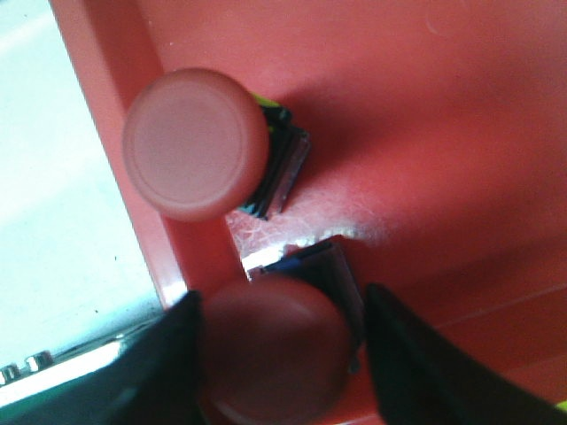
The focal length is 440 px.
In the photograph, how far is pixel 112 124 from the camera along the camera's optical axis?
0.166m

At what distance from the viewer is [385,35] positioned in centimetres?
17.1

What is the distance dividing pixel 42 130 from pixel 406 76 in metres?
0.166

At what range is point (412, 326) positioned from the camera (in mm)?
89

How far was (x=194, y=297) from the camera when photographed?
0.105m

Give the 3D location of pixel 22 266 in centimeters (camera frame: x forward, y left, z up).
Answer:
(21.2, 12.4, -3.1)

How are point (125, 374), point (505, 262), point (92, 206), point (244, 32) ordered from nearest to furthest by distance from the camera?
point (125, 374) < point (505, 262) < point (244, 32) < point (92, 206)

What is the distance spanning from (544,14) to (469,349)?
12.2 cm

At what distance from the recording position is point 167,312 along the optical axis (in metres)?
0.095

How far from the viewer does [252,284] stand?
0.105 meters

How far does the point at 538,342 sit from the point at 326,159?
0.096 metres

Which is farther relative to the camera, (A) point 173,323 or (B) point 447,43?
(B) point 447,43

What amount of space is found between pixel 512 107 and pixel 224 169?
0.379 ft

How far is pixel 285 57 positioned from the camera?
0.590ft

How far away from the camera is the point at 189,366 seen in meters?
0.078

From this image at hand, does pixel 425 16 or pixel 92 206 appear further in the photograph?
pixel 92 206

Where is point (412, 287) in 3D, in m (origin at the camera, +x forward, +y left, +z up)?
(0.169, -0.051, -0.033)

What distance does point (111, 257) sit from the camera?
202 mm

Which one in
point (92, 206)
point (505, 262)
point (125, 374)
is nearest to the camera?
point (125, 374)

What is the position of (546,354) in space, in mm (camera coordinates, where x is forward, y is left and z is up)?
(134, -81, -46)

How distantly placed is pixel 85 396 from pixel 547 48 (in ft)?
0.580

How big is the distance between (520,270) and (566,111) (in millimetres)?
59

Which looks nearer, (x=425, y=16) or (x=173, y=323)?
(x=173, y=323)
